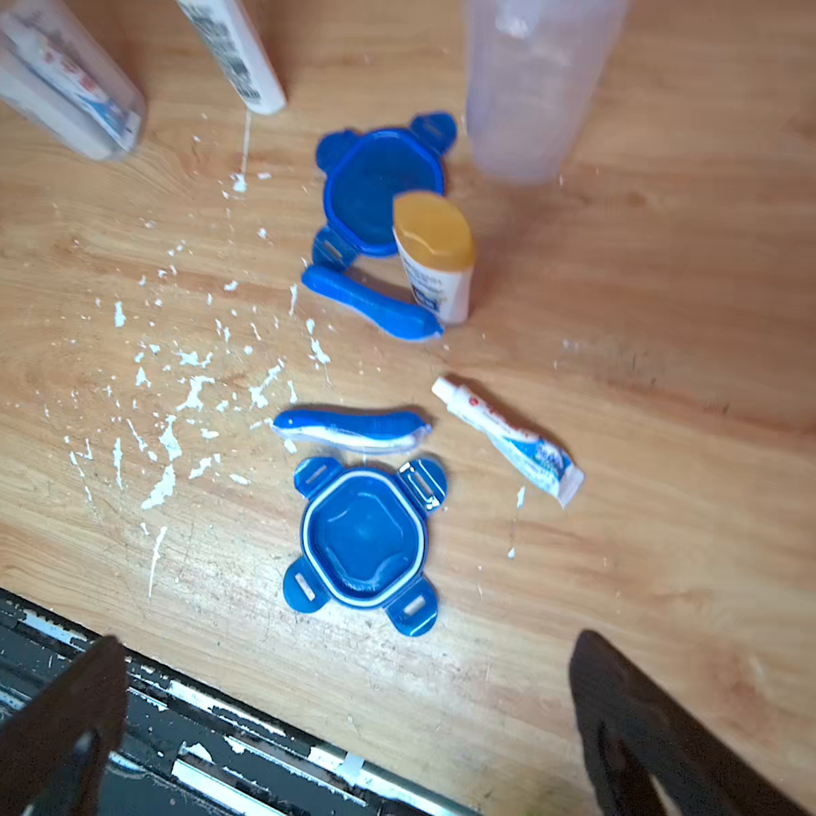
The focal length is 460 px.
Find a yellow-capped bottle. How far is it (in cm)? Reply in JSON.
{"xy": [434, 236], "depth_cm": 19.9}
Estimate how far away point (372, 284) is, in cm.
32.6
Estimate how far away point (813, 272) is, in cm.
26.4
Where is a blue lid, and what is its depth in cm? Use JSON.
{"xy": [375, 165], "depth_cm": 32.8}
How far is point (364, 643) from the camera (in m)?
0.305
